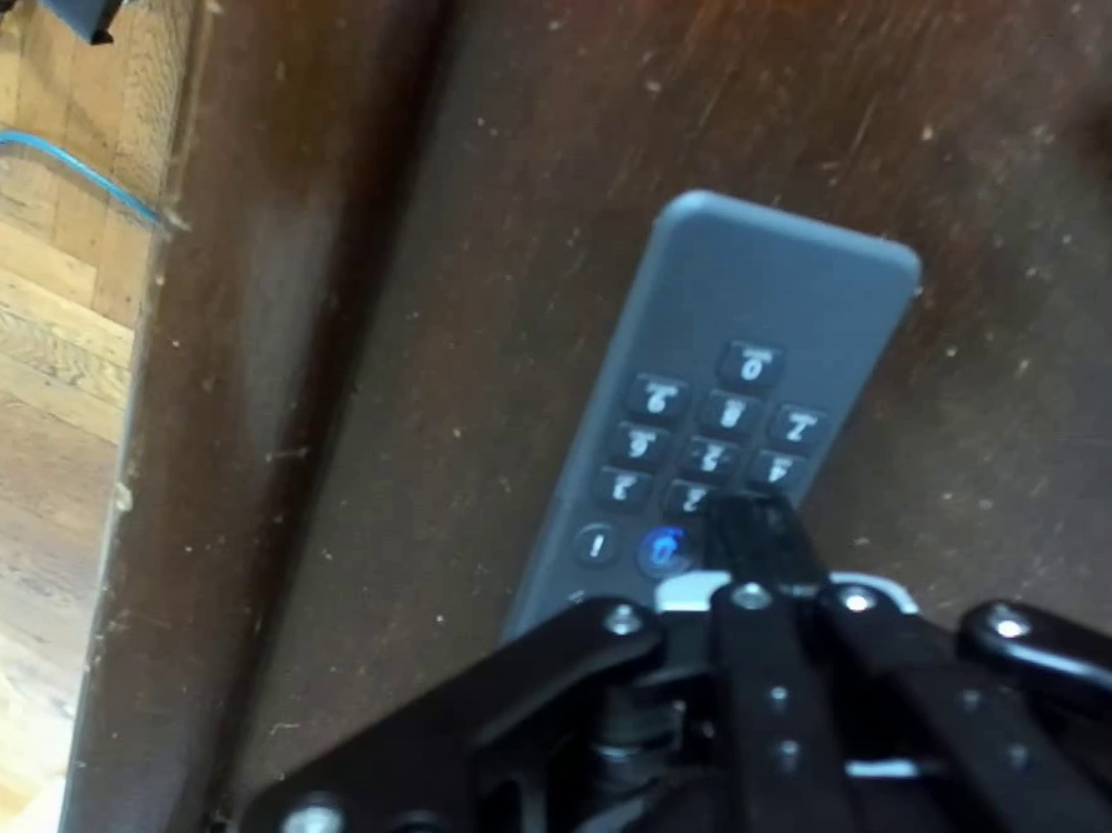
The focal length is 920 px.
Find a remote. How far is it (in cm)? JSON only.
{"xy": [769, 295], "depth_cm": 14.8}
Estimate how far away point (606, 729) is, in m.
0.122
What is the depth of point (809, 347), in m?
0.152
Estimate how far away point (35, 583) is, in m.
1.215
